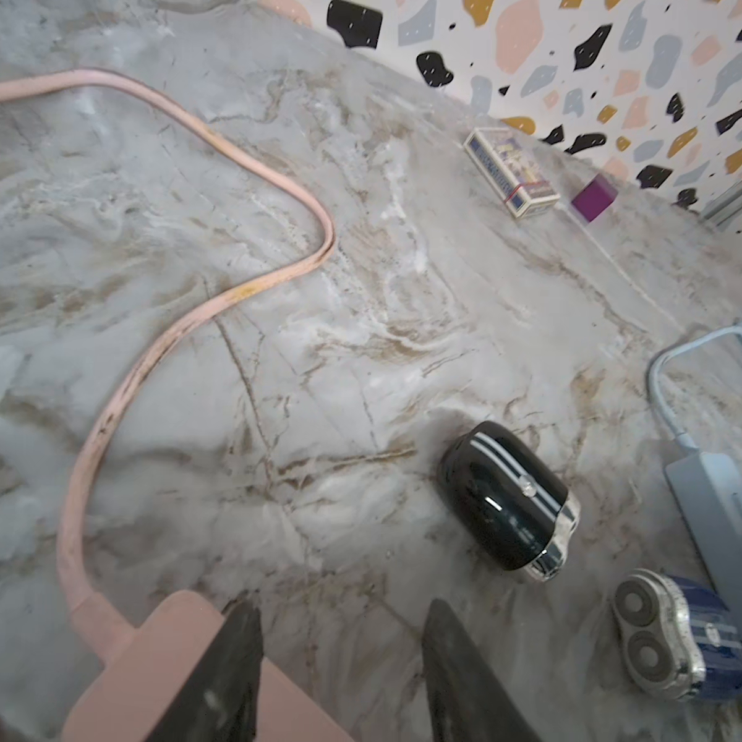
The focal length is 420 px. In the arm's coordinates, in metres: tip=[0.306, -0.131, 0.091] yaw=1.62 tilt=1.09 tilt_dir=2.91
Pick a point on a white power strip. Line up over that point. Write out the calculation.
White power strip: at (720, 511)
Going straight down, the gripper lands at: (248, 636)
Offset right in the image: about 0.306 m
Offset up in the image: about 0.070 m
Image right, in the arm's axes = (cos(yaw), sin(yaw)) = (cos(1.62), sin(1.62)) = (-0.049, 0.999)
Image up, in the arm's axes = (-sin(yaw), cos(yaw)) = (-0.999, -0.049)
Move = offset right * image right + offset up * image up = 0.306 * (-0.049, 0.999) + 0.070 * (-0.999, -0.049) = (-0.085, 0.302) m
New position = tip + move = (0.306, -0.131) + (-0.085, 0.302) = (0.221, 0.171) m
Distance to move = sqrt((-0.085)^2 + 0.302^2) = 0.314 m
Lined up before moving (within 0.02 m)? 0.314 >= 0.02, so no
